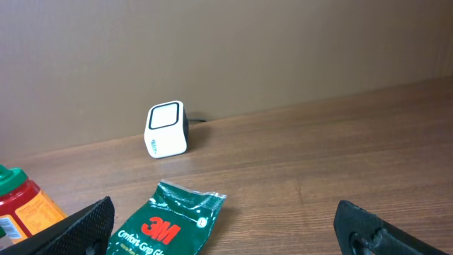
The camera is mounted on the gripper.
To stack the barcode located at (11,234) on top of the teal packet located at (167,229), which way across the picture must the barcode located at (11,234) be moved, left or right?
Right
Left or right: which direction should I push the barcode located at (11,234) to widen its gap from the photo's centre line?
Left
